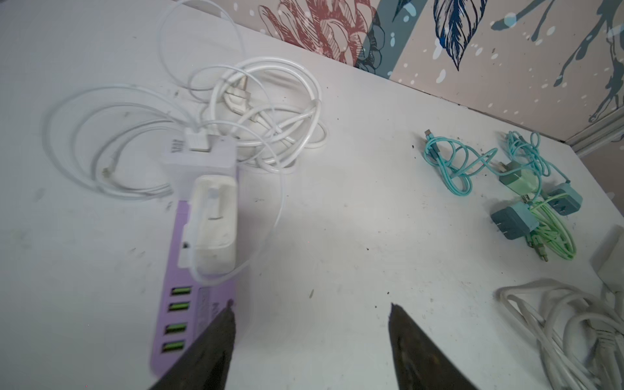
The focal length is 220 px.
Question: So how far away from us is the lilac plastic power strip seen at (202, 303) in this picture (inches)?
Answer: 6 inches

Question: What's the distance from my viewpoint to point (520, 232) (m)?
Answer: 0.31 meters

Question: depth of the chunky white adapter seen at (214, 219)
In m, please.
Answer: 0.13 meters

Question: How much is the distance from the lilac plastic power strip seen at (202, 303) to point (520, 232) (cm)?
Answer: 41 centimeters

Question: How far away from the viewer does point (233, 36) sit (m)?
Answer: 0.39 meters

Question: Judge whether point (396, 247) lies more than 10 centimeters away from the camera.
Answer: yes

